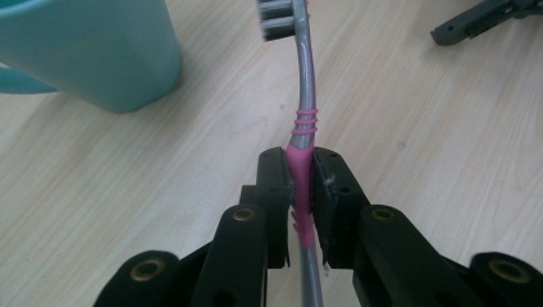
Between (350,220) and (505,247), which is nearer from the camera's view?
(350,220)

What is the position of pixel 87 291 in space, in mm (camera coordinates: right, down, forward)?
(-107, 80, 161)

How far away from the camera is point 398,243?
6.2 cm

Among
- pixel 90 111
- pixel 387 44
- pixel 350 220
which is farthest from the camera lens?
pixel 387 44

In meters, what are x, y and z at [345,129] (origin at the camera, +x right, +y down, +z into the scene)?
(0.050, -0.016, 0.190)

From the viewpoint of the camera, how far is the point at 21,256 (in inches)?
6.40

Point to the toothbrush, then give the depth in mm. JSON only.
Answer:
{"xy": [306, 96], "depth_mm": 94}

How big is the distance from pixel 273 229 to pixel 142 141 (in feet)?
0.447

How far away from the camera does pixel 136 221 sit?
0.170m

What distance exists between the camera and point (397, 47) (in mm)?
206

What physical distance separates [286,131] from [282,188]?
11.1 centimetres

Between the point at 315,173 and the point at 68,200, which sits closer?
the point at 315,173

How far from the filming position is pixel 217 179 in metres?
0.178

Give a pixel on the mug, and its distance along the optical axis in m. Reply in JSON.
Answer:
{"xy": [96, 51], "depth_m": 0.118}

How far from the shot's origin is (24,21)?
3.51 inches

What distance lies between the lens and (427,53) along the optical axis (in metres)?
0.206

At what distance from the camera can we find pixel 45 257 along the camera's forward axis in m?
0.163

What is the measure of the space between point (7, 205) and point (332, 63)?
0.750 feet

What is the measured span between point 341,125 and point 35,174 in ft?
0.653
